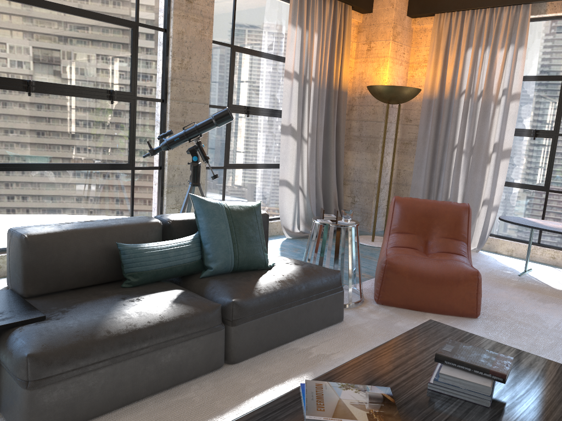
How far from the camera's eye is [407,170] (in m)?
6.57

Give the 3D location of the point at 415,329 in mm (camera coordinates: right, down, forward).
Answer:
(677, 602, 2455)

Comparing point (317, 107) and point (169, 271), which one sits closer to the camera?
point (169, 271)

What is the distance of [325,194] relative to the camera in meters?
6.04

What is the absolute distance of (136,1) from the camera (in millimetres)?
4157

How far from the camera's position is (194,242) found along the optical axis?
2861 mm

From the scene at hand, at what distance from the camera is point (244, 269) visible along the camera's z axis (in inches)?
116

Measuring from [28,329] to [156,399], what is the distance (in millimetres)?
642

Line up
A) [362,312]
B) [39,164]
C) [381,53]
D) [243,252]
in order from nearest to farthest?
[243,252] → [362,312] → [39,164] → [381,53]

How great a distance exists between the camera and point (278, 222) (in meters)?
5.87

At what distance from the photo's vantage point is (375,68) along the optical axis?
6.21 m

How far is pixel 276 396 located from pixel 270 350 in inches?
19.6

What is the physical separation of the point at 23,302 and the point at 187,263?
0.85m

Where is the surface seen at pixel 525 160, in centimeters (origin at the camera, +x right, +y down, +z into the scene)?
(282, -57, 562)

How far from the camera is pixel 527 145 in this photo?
5.59 meters

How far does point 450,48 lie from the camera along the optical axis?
5.86 meters

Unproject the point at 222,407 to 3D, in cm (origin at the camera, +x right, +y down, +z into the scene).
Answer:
(-26, 89, 220)

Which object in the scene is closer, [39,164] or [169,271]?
[169,271]

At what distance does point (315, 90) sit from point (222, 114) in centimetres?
205

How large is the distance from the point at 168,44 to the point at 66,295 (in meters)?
2.79

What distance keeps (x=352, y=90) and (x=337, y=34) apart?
2.89 ft

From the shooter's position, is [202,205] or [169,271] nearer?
[169,271]

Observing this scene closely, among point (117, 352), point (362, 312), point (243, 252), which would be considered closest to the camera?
point (117, 352)
